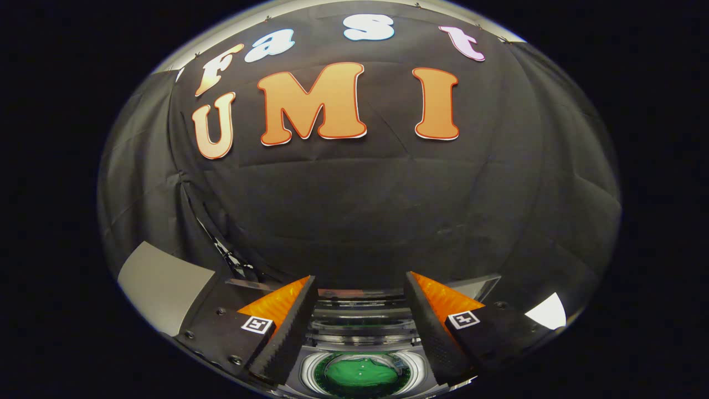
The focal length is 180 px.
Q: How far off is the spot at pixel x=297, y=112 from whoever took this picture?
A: about 527 mm
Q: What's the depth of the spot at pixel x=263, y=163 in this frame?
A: about 634 mm
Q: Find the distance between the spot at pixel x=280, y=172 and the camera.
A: about 652 mm
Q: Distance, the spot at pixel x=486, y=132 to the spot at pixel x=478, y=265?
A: about 796 mm
